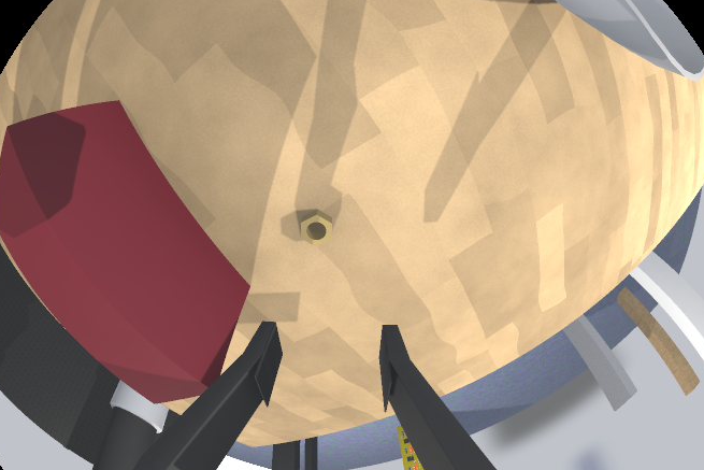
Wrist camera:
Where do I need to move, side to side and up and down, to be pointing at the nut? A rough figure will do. Left 1cm and up 4cm.
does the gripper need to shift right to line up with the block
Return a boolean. False
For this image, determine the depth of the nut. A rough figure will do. 11cm.
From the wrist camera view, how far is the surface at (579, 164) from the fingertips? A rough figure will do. 17cm.
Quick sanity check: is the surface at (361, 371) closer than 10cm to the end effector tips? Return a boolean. True
